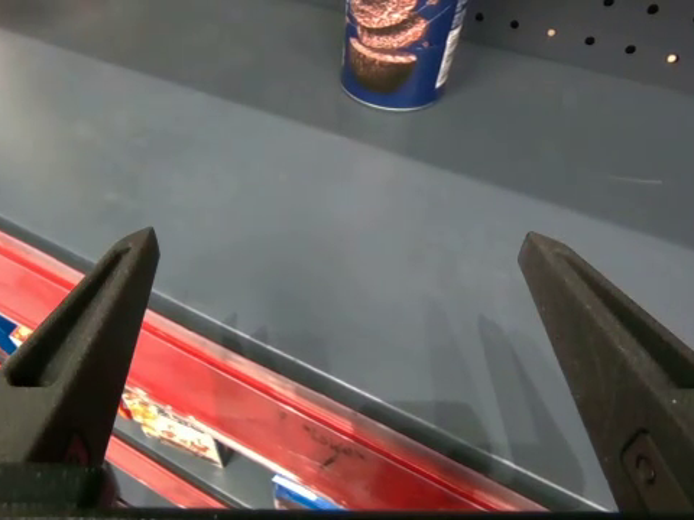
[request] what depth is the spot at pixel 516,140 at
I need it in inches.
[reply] 11 inches
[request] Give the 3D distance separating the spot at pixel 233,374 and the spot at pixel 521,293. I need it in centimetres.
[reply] 13 centimetres
